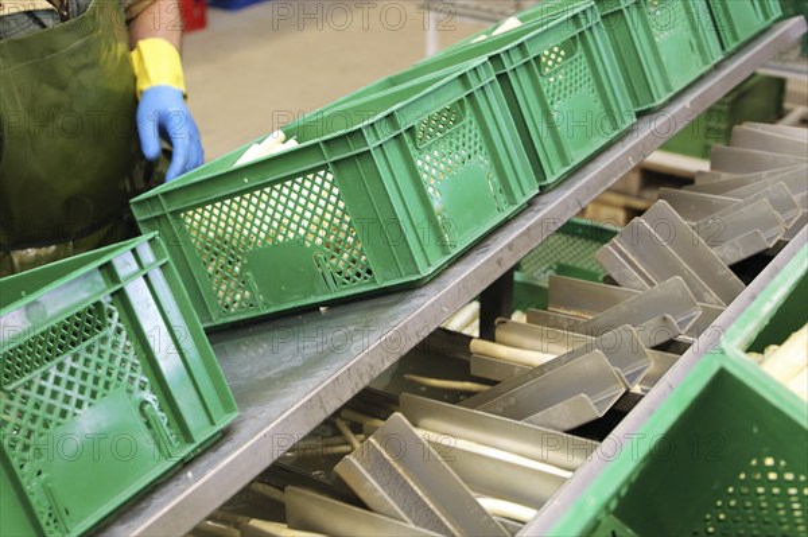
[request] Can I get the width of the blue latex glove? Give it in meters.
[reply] 0.11 meters
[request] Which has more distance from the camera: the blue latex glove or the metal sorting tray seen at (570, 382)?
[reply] the blue latex glove
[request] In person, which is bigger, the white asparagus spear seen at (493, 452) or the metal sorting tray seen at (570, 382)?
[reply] the metal sorting tray
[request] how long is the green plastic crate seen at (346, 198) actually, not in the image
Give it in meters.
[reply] 0.58 meters
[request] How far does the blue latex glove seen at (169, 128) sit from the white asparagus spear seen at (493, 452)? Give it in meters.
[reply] 0.96 meters
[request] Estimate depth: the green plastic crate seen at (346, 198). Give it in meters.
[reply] 2.32 meters
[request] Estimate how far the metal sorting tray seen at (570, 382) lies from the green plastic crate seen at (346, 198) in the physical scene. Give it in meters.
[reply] 0.47 meters
